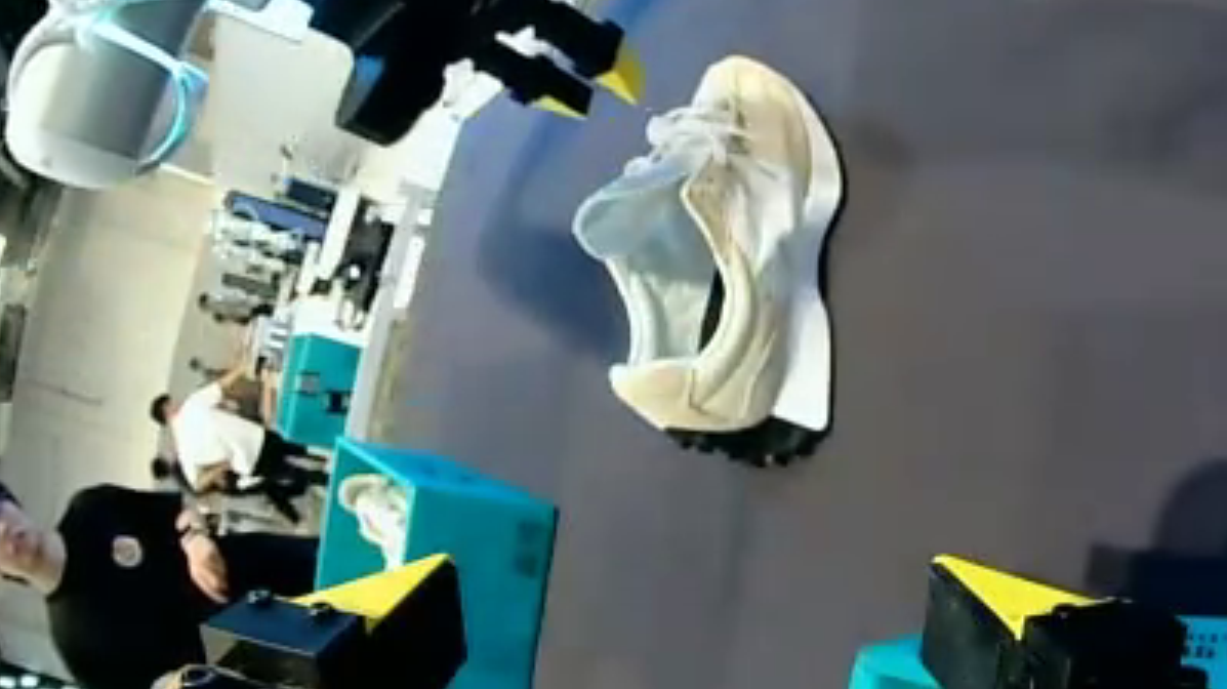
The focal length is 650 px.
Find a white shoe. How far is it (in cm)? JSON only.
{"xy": [724, 213], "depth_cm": 36.0}
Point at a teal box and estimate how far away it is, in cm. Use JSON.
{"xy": [321, 367], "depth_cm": 145.2}
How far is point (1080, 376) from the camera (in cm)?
27.0
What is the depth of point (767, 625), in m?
0.364
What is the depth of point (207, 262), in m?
5.322
